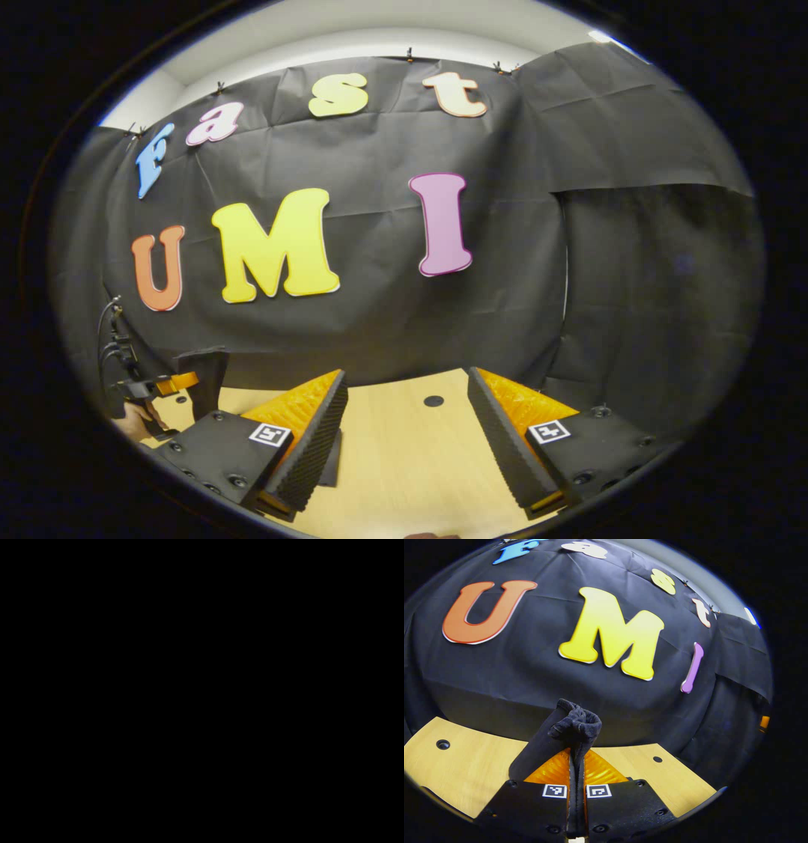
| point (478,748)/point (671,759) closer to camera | point (478,748) |
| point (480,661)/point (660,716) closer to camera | point (480,661) |
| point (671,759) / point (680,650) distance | 579 mm |
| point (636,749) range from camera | 571 mm |
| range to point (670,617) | 488 mm |
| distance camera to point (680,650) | 509 mm |
